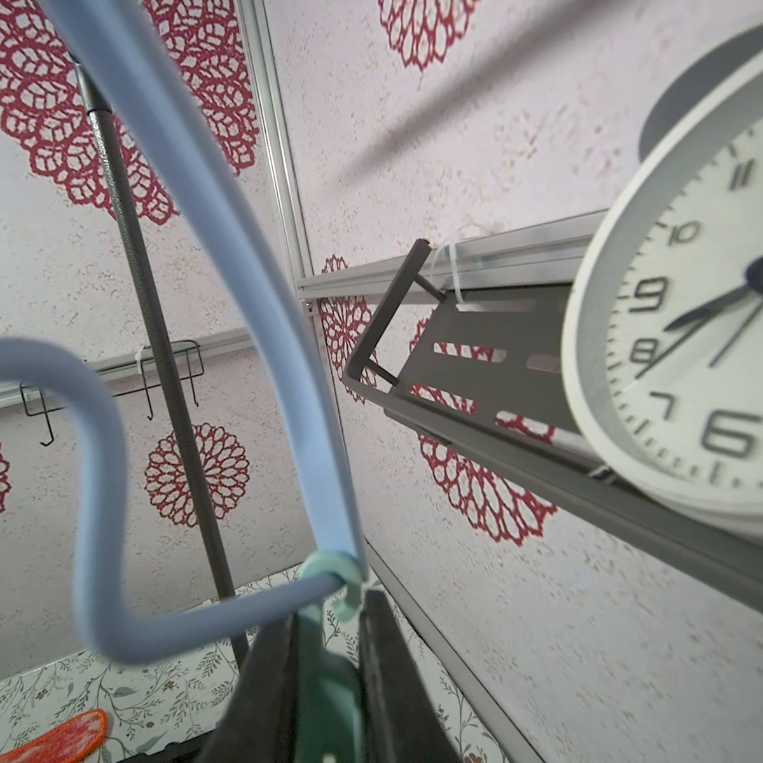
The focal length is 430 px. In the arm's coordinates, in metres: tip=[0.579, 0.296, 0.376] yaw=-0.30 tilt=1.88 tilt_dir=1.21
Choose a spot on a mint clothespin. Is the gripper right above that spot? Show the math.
Mint clothespin: at (327, 690)
Going straight down, the gripper lands at: (330, 616)
Gap right in the image ≈ 0.001 m
Gap up in the image ≈ -0.027 m
Image right, in the arm's axes = (cos(yaw), sin(yaw)) = (cos(-0.30), sin(-0.30)) = (0.955, -0.296)
Image up, in the arm's axes = (-sin(yaw), cos(yaw)) = (0.296, 0.955)
Move = gap right × image right + gap up × image up = 0.001 × (0.955, -0.296) + (-0.027) × (0.296, 0.955) = (-0.007, -0.026) m
Goal = tip + move = (0.579, 0.296) + (-0.007, -0.026) = (0.572, 0.270) m
Distance to move = √((-0.007)² + (-0.026)²) = 0.027 m
Lined up (within 0.02 m)? 0.027 ≥ 0.02, so no
